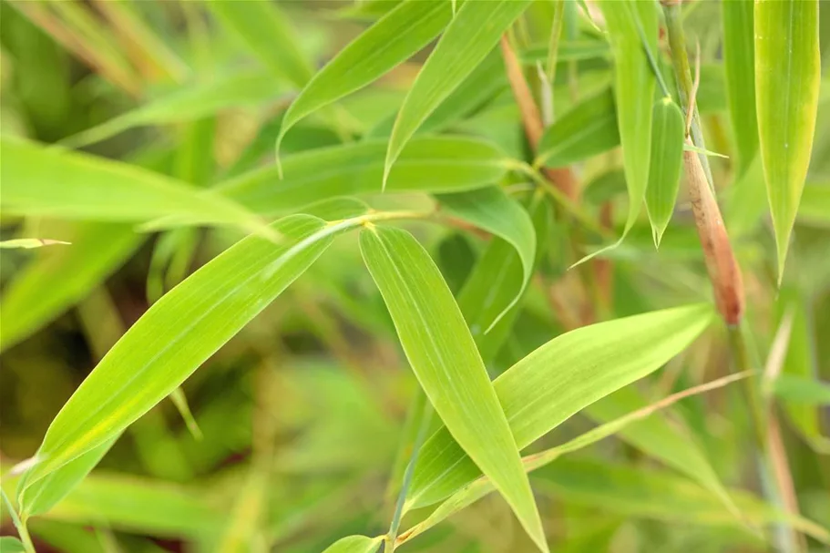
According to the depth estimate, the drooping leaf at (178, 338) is 9.1 inches from the camera.
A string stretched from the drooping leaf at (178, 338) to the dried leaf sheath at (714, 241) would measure 5.4 inches.
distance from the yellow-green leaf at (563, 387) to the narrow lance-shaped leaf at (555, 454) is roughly 1.0 inches
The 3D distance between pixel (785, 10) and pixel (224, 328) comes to 5.8 inches.
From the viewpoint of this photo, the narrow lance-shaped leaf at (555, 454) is 10.3 inches away.
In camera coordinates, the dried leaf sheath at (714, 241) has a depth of 10.3 inches.
